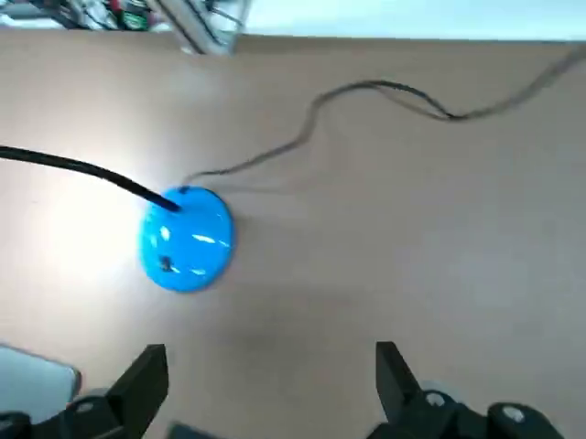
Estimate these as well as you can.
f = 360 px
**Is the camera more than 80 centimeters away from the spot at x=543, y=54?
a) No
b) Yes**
a)

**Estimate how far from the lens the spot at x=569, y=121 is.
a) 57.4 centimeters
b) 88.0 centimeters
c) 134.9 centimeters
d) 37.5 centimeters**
d)

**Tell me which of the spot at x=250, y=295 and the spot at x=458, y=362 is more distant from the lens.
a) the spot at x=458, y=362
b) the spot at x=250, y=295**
b)

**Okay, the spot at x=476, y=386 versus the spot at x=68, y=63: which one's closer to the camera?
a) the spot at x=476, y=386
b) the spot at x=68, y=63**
a)

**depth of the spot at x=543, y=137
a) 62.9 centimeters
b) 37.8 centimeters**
b)

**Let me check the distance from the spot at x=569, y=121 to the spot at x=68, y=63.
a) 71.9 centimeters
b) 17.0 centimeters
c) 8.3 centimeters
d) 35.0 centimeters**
a)

